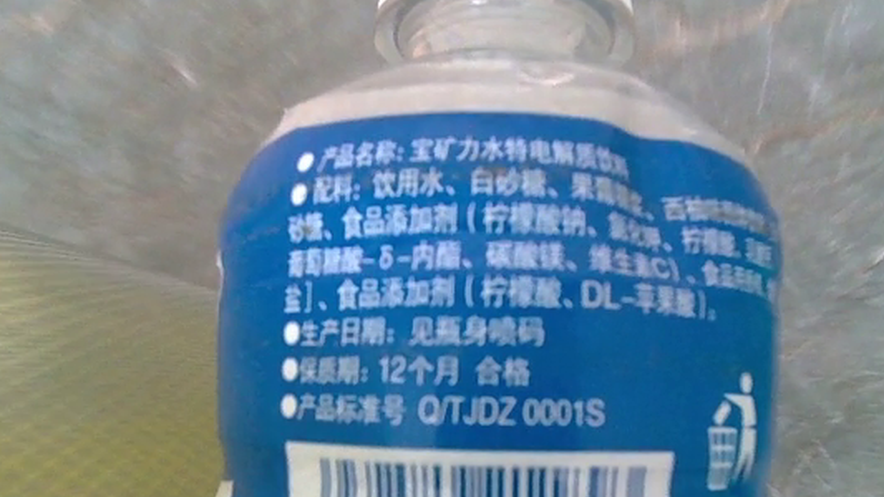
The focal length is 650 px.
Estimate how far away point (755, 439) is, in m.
0.06
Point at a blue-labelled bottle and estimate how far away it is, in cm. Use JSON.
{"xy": [503, 269], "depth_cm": 5.5}
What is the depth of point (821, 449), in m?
0.14
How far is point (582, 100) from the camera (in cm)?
6.1
